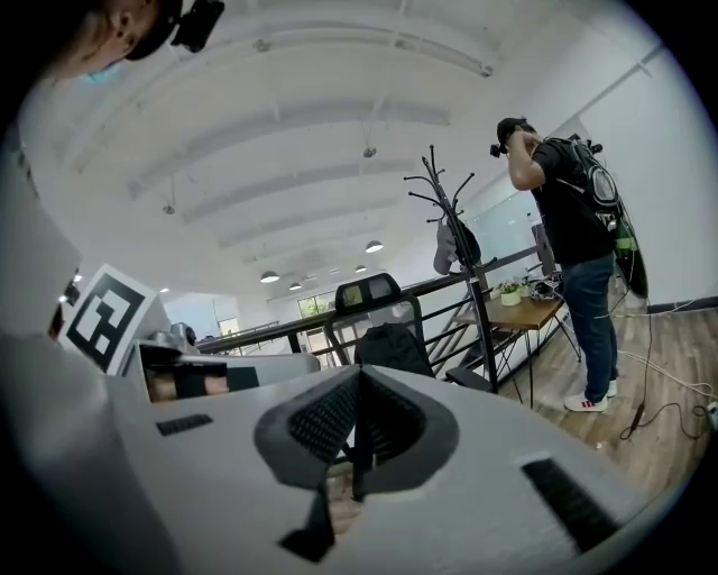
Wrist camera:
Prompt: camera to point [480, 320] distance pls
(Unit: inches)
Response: about 29.8 inches

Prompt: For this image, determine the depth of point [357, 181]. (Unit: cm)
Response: about 348.3 centimeters

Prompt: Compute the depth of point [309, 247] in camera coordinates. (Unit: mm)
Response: about 5488 millimeters

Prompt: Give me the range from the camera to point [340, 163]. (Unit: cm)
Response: about 287.9 centimeters

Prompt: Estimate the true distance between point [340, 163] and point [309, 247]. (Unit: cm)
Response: about 315.6 centimeters

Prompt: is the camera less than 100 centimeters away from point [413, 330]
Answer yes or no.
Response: yes

